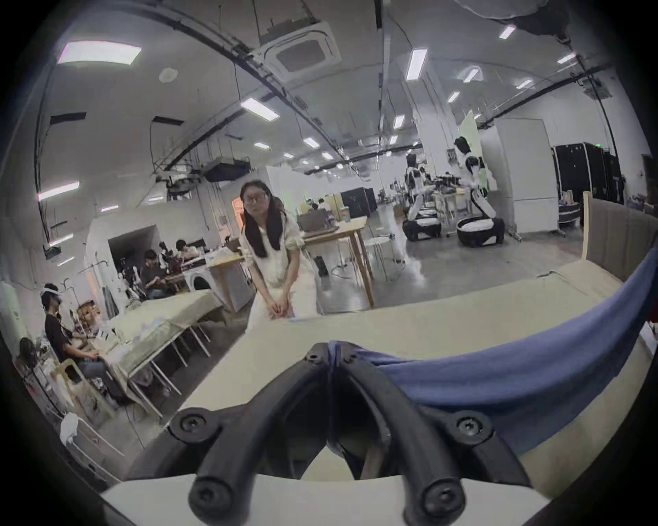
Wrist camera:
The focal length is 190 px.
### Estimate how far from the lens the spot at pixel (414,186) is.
3.00 m

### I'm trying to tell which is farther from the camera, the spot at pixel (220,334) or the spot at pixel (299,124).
The spot at pixel (299,124)

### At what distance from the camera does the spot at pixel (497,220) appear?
1.97 m

